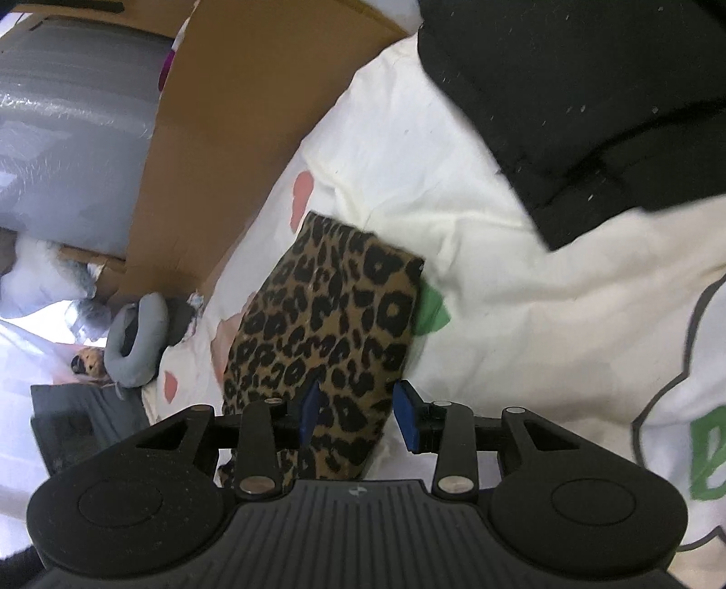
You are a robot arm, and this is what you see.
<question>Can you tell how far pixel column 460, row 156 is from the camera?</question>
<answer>Pixel column 460, row 156 sits about 18.8 centimetres away.</answer>
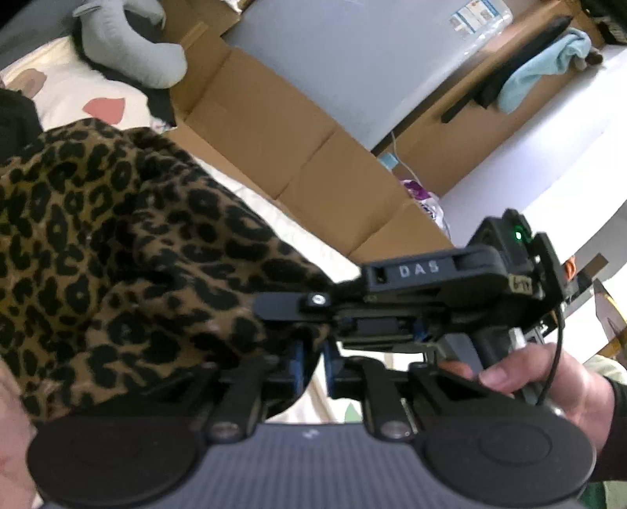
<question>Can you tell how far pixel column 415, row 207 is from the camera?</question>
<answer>Pixel column 415, row 207 sits about 55.8 centimetres away.</answer>
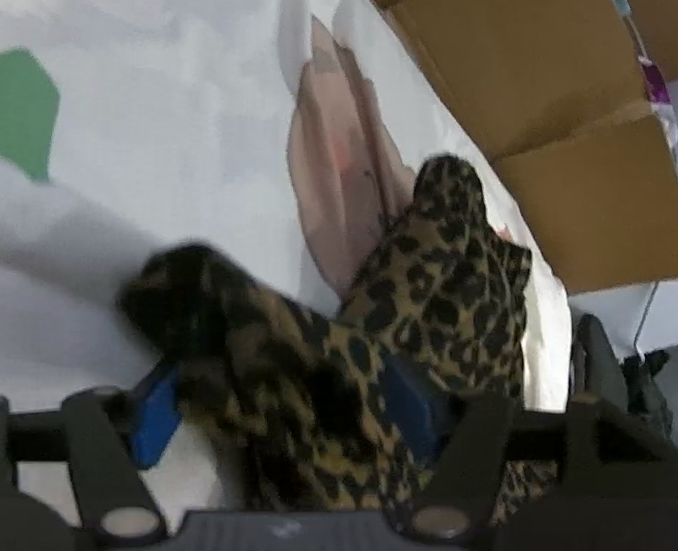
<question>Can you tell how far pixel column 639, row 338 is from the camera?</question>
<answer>Pixel column 639, row 338 sits about 69.9 centimetres away.</answer>
